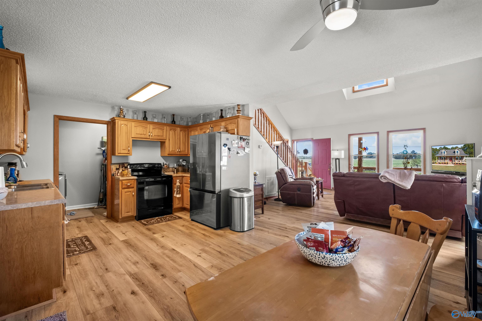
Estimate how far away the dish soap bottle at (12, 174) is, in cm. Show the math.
Endpoints: (12, 167), (12, 183)
Real span ~ 23.3 cm
Span in the image = 183 - 167 = 16 px
Focal length ~ 200 px
Depth = focal length * real span / span in the image = 200 * 23.3 / 16 = 291.2 cm
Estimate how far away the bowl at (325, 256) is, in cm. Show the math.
Endpoints: (294, 237), (357, 255)
Real span ~ 33.7 cm
Span in the image = sqrt((357 - 294)**2 + (255 - 237)**2) = 66 px
Depth = focal length * real span / span in the image = 200 * 33.7 / 66 = 102.1 cm
